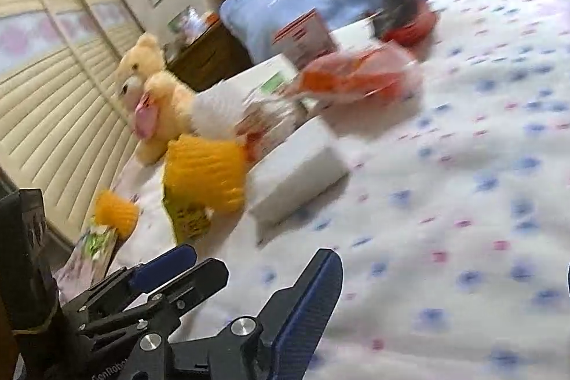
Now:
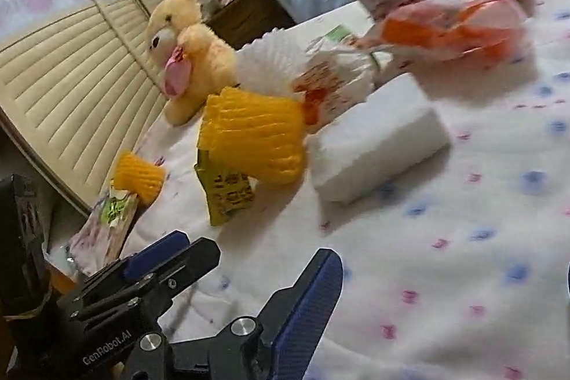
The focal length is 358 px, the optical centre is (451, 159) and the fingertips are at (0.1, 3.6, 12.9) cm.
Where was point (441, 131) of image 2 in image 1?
[338, 163]
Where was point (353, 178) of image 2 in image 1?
[275, 204]
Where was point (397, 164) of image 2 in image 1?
[307, 191]
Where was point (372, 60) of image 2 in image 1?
[297, 105]
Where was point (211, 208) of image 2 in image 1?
[177, 235]
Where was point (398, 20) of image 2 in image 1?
[312, 71]
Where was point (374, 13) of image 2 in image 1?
[297, 64]
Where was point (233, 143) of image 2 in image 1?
[190, 180]
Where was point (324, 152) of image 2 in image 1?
[255, 184]
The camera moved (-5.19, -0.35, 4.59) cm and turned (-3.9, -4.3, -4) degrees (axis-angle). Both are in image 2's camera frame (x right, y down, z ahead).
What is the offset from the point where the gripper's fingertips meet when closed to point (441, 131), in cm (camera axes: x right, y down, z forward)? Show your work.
Match in image 1: (338, 163)
Lens distortion: small
Corrected for the turn = (338, 163) rotated by (3.9, 4.3, 4) degrees = (368, 132)
Disparity in x = 368 - 441 = -73 px
Pixels from centre = 368 - 451 = -83 px
Depth = (focal length × move right - pixels from centre × move ahead) / disparity = (358 × (-5.19) - (-83) × 4.59) / (-73) = (-1858.02 - (-380.97)) / (-73) = -1477.05 / (-73) = 20.2 cm
Right of the camera = (x - centre x) × depth / focal length = (441 - 451) × 20.2 / 358 = -0.6 cm
Down from the camera = (y - centre y) × depth / focal length = (131 - 159) × 20.2 / 358 = -1.6 cm
Offset = (right, down, depth) - fingertips = (-0.6, -1.6, 20.2) - (0.1, 3.6, 12.9) = (-0.7, -5.2, 7.3) cm
Between the fingers? no
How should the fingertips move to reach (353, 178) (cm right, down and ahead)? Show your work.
Match in image 1: (275, 204)
Lens distortion: too large to triangulate
Depth ≈ 19.0 cm
Right of the camera = (x - centre x) × depth / focal length = (353 - 451) × 19.0 / 358 = -5.2 cm
Down from the camera = (y - centre y) × depth / focal length = (178 - 159) × 19.0 / 358 = 1.0 cm
Offset = (right, down, depth) - fingertips = (-5.2, 1.0, 19.0) - (0.1, 3.6, 12.9) = (-5.3, -2.6, 6.1) cm
Between the fingers? no
